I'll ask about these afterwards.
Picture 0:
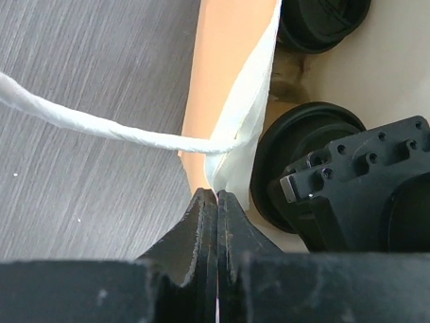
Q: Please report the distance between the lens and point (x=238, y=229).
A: About 10.0 cm.
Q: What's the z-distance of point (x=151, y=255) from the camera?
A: About 8.5 cm.
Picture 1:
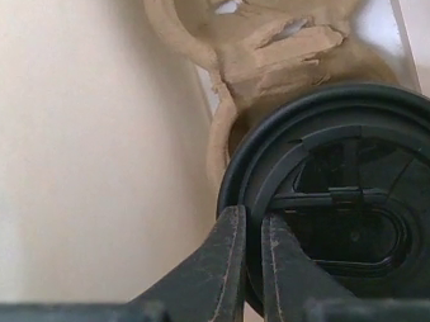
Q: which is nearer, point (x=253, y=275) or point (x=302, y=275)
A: Point (x=302, y=275).
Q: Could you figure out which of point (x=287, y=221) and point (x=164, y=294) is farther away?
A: Point (x=287, y=221).
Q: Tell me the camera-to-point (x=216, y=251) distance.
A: About 10.8 cm.
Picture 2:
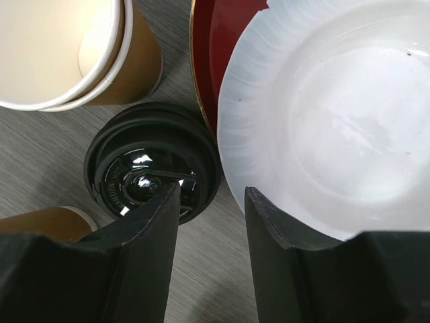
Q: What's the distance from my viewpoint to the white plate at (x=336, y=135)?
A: About 18.9 cm.
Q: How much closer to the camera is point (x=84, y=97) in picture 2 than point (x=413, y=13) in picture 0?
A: 9.9 cm.
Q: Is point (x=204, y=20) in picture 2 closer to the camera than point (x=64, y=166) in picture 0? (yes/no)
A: Yes.
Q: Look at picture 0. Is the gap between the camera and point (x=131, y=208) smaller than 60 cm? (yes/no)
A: Yes.
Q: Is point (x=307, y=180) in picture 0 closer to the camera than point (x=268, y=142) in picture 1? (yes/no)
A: Yes.
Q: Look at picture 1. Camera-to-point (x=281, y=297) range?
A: About 8.3 cm.
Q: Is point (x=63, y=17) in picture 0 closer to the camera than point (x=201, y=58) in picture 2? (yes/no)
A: No.
